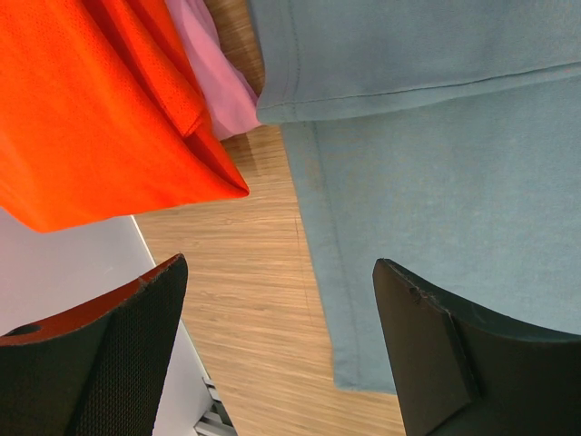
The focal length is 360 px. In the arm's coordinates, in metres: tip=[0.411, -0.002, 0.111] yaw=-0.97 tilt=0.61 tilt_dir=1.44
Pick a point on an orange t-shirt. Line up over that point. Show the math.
Orange t-shirt: pixel (105, 126)
Going straight down, the gripper lands at: (355, 184)
Error right in the picture ≈ -0.112 m
Error up in the picture ≈ 0.042 m
Picture right, in the arm's axes = (cos(yaw), sin(yaw)) = (cos(-0.97), sin(-0.97)) = (0.565, -0.825)
Picture up, in the arm's axes = (-sin(yaw), cos(yaw)) = (0.825, 0.565)
Move = error right × picture right + error up × picture up = -0.112 × (0.565, -0.825) + 0.042 × (0.825, 0.565) = (-0.029, 0.116) m
Goal = tip + move = (0.411, -0.002) + (-0.029, 0.116) = (0.382, 0.114) m
Distance to move = √((-0.029)² + 0.116²) = 0.120 m
Lined up to begin with (within 0.02 m)? 0.120 ≥ 0.02, so no
